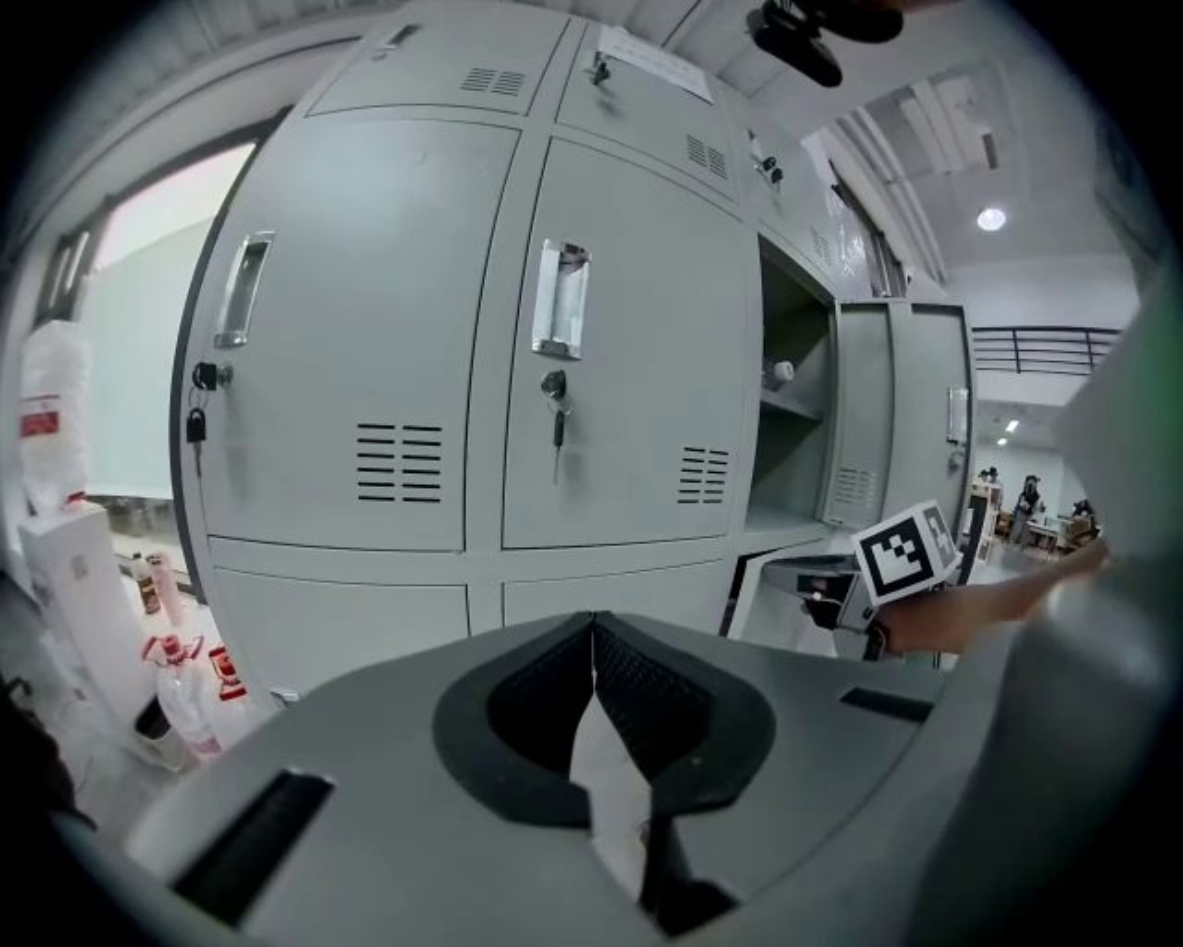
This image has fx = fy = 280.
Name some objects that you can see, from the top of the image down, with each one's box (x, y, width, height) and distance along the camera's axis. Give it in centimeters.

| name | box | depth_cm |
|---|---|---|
| gray metal locker | [503, 141, 247, 406] | 23.4 |
| clear plastic bottle | [762, 359, 33, 33] | 37.7 |
| gray metal locker | [505, 560, 229, 74] | 31.6 |

